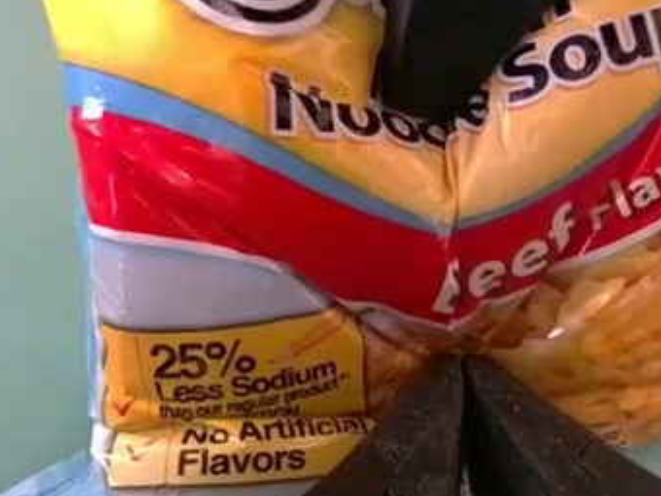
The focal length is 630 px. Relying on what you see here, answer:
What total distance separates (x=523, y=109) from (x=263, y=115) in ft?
0.120

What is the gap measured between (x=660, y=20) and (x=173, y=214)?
7.3cm

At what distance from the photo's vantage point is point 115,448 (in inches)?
3.57

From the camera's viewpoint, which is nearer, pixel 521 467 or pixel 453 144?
pixel 521 467

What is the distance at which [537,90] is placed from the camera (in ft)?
0.289

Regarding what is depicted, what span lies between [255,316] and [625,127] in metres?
0.060

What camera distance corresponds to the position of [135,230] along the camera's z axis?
8.7 centimetres

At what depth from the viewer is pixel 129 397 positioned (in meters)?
0.091

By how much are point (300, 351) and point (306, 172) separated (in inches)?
1.00

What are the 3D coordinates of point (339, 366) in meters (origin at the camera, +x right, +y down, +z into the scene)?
(0.001, 0.017, 0.092)

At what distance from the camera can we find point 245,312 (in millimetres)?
89

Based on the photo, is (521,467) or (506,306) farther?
(506,306)

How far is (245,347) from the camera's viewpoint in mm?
90

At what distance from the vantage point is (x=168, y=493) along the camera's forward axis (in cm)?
8.9

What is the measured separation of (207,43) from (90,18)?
1.4 centimetres

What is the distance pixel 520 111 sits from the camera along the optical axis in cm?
8.9

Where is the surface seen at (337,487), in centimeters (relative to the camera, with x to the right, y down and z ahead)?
(0.1, 2.4, 6.2)

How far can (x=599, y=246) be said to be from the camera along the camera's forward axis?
3.73 inches

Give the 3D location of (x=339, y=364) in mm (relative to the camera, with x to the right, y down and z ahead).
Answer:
(1, 17, 92)
